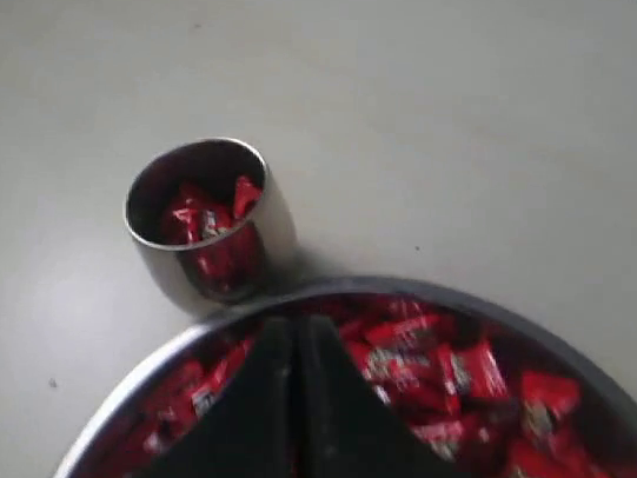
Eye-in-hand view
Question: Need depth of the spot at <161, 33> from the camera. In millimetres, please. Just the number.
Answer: 473

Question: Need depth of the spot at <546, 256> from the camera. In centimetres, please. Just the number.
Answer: 29.3

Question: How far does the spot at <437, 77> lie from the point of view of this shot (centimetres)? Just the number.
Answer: 38.4

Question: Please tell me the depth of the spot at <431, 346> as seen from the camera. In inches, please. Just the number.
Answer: 9.6

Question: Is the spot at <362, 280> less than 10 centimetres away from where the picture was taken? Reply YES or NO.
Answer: NO

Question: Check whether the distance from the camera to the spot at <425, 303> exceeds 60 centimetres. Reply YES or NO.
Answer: NO

